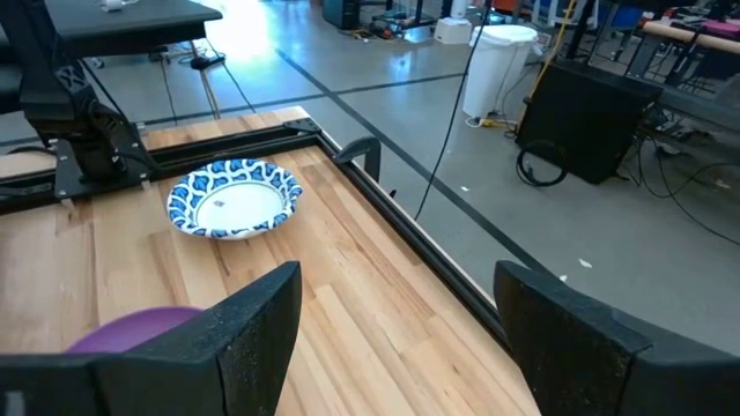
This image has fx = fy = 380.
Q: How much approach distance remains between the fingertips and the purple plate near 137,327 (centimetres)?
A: Looks like 23.0 centimetres.
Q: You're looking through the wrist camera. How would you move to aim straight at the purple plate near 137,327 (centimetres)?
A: Move 25.5 centimetres to the left and 20.0 centimetres down.
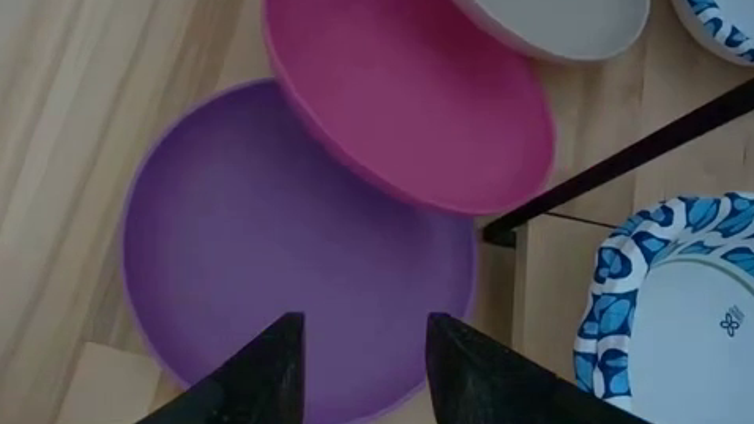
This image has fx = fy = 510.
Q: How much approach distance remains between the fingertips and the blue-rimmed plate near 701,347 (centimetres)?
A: Looks like 15.4 centimetres.
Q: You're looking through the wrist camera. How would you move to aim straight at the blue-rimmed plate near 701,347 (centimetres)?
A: Move 19.9 centimetres to the right and 9.2 centimetres down.
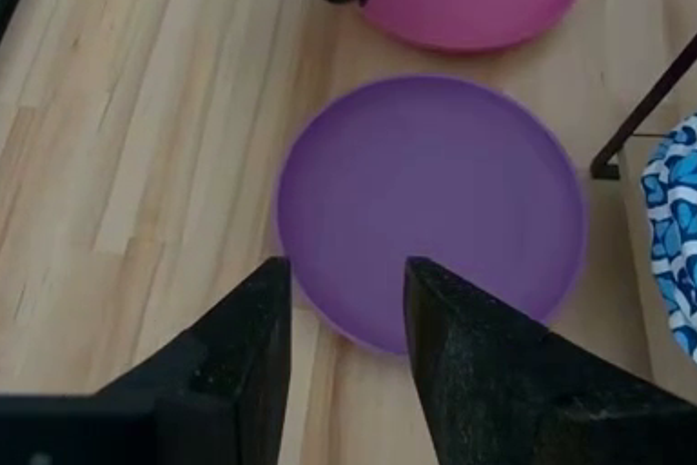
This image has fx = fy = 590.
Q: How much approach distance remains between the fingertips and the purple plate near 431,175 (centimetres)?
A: Looks like 28.7 centimetres.
